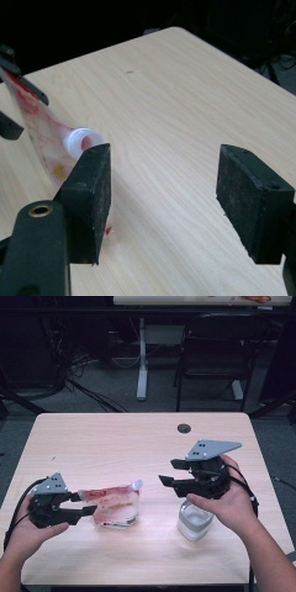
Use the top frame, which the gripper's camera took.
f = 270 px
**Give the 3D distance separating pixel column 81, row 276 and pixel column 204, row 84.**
Approximately 397 millimetres

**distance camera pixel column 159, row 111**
Approximately 469 millimetres

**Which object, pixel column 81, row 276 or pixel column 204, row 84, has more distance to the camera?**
Pixel column 204, row 84

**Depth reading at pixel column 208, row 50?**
Approximately 608 millimetres

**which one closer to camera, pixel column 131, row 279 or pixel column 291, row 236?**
Pixel column 291, row 236

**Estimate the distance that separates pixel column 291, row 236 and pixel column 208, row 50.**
Approximately 598 millimetres

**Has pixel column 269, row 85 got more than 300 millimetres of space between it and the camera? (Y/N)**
Y

